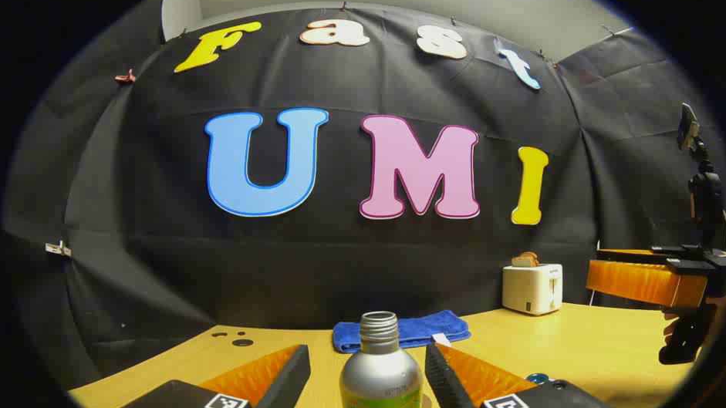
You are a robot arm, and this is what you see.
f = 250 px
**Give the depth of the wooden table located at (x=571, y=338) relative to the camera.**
32.9 cm.

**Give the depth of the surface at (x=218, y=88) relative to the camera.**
56.4 cm.

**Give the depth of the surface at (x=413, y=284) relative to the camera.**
62.7 cm.

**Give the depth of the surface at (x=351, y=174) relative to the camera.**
61.4 cm.

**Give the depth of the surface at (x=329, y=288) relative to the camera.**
57.4 cm.

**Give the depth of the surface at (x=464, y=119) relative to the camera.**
73.9 cm.

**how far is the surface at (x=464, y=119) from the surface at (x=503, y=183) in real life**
28.3 cm.

